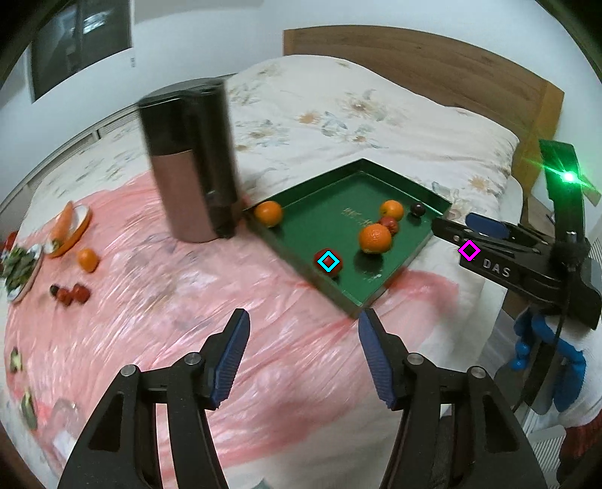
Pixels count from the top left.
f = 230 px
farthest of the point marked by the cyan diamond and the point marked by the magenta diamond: the point marked by the cyan diamond
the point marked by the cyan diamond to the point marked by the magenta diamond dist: 16 centimetres
